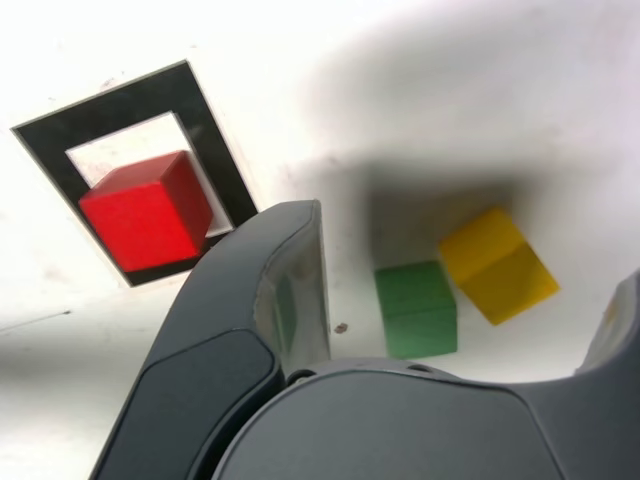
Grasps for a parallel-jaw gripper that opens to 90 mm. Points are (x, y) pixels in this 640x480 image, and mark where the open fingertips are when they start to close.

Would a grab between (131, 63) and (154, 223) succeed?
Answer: No

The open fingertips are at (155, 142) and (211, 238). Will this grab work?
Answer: Yes

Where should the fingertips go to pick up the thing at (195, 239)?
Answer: [[132, 115], [207, 263]]

